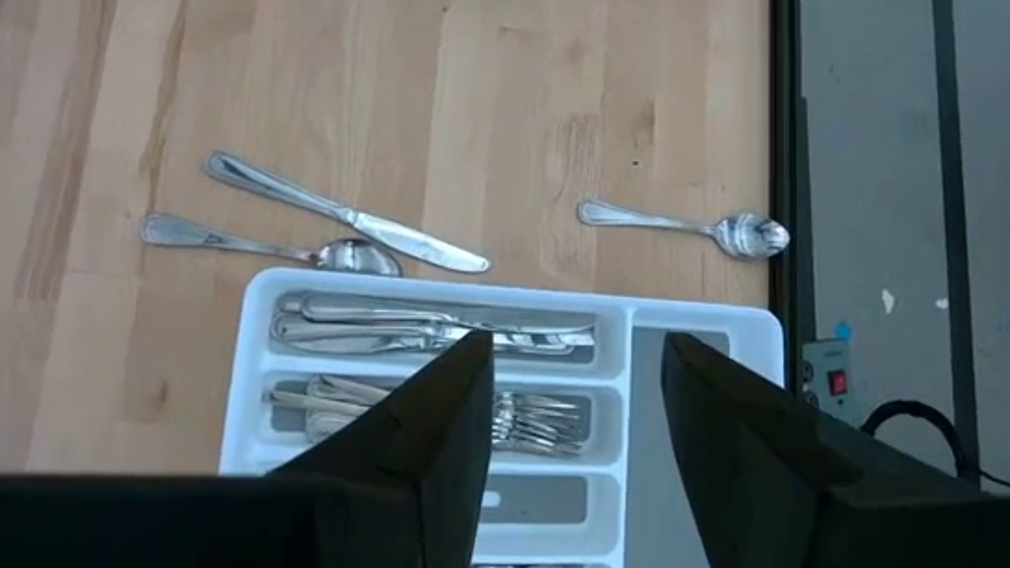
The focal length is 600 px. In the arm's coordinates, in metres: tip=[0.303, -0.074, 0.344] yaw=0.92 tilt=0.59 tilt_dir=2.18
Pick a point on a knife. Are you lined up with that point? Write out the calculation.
Knife: pixel (227, 169)
Where the gripper would land: (442, 365)
Gap right in the image ≈ -0.160 m
Gap up in the image ≈ 0.137 m
Image right, in the arm's axes = (cos(yaw), sin(yaw)) = (cos(0.92), sin(0.92)) = (0.606, 0.796)
Image up, in the arm's axes = (-sin(yaw), cos(yaw)) = (-0.796, 0.606)
Move = gap right * image right + gap up * image up = -0.160 * (0.606, 0.796) + 0.137 * (-0.796, 0.606) = (-0.206, -0.044) m
Goal = tip + move = (0.303, -0.074) + (-0.206, -0.044) = (0.097, -0.118) m
Distance to move = sqrt((-0.206)^2 + (-0.044)^2) = 0.211 m
Lined up (within 0.02 m)? 0.211 >= 0.02, so no
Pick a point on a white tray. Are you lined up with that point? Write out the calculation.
White tray: pixel (556, 500)
Where the gripper would land: (442, 365)
Gap right in the image ≈ 0.087 m
Gap up in the image ≈ -0.098 m
Image right, in the arm's axes = (cos(yaw), sin(yaw)) = (cos(0.92), sin(0.92)) = (0.606, 0.796)
Image up, in the arm's axes = (-sin(yaw), cos(yaw)) = (-0.796, 0.606)
Move = gap right * image right + gap up * image up = 0.087 * (0.606, 0.796) + (-0.098) * (-0.796, 0.606) = (0.131, 0.010) m
Goal = tip + move = (0.303, -0.074) + (0.131, 0.010) = (0.434, -0.064) m
Distance to move = sqrt(0.131^2 + 0.010^2) = 0.131 m
Lined up (within 0.02 m)? 0.131 >= 0.02, so no
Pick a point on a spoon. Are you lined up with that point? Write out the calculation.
Spoon: pixel (751, 236)
Where the gripper would land: (442, 365)
Gap right in the image ≈ 0.251 m
Gap up in the image ≈ 0.107 m
Image right, in the arm's axes = (cos(yaw), sin(yaw)) = (cos(0.92), sin(0.92)) = (0.606, 0.796)
Image up, in the arm's axes = (-sin(yaw), cos(yaw)) = (-0.796, 0.606)
Move = gap right * image right + gap up * image up = 0.251 * (0.606, 0.796) + 0.107 * (-0.796, 0.606) = (0.067, 0.265) m
Goal = tip + move = (0.303, -0.074) + (0.067, 0.265) = (0.370, 0.191) m
Distance to move = sqrt(0.067^2 + 0.265^2) = 0.273 m
Lined up (within 0.02 m)? 0.273 >= 0.02, so no
